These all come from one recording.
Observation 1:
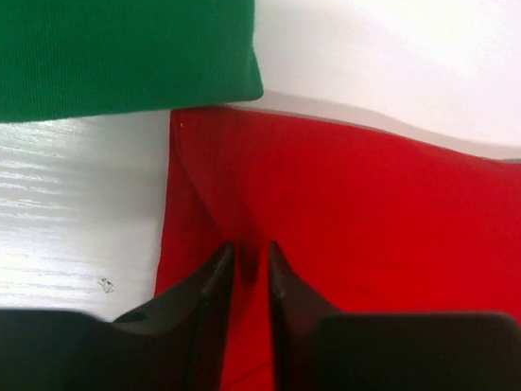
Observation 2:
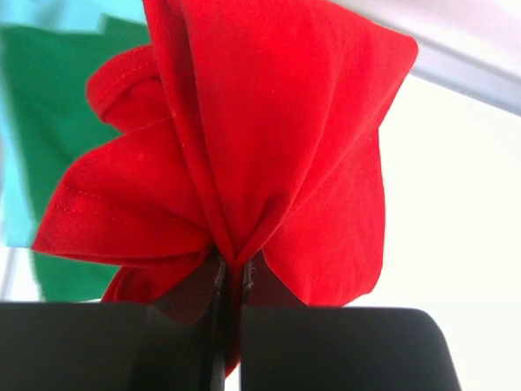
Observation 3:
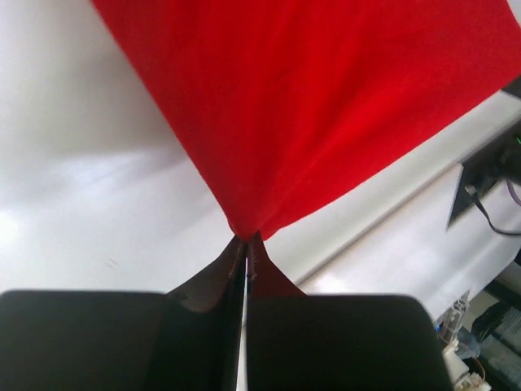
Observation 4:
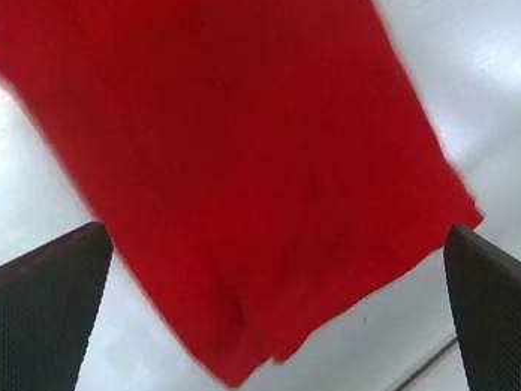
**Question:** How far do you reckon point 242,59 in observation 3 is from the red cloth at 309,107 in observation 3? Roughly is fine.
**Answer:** 4 centimeters

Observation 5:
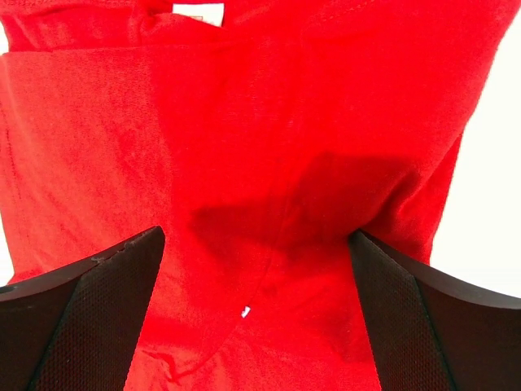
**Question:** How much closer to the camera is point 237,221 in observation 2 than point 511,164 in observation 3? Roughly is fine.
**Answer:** 29 centimeters

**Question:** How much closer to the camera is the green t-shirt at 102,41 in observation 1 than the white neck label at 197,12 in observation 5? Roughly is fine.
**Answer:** 3 centimeters

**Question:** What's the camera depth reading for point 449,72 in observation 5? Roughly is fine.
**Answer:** 12 centimeters

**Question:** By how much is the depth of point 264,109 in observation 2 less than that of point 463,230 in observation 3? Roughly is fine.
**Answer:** 38 centimeters

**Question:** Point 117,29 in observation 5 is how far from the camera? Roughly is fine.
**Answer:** 15 centimeters

